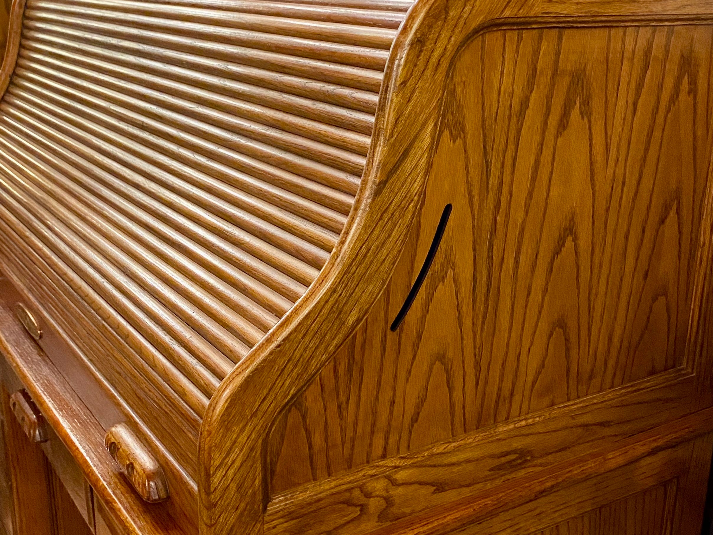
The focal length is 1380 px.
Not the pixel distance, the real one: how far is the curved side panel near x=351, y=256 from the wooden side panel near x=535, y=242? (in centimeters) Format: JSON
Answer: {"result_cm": 20}
